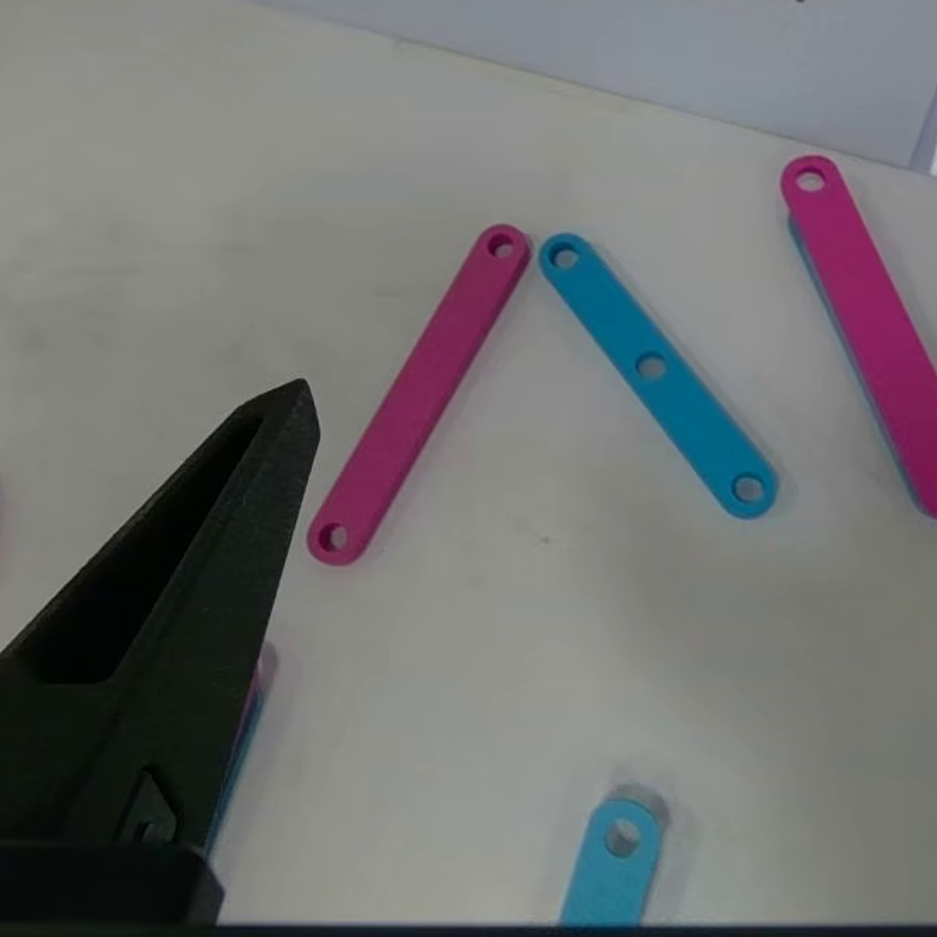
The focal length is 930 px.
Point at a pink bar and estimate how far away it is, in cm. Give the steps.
Position in the image: (383, 457)
Edge pixels: (324, 561), (513, 228)
Span in pixels = √((513 - 324)² + (561 - 228)²) = 383 px
Real span ≈ 12.8 cm
Distance = focal length · real span / span in pixels = 930 · 12.8 / 383 = 31.1 cm
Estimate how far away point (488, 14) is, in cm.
34.0
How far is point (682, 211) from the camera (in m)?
0.320
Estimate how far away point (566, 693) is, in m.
0.271
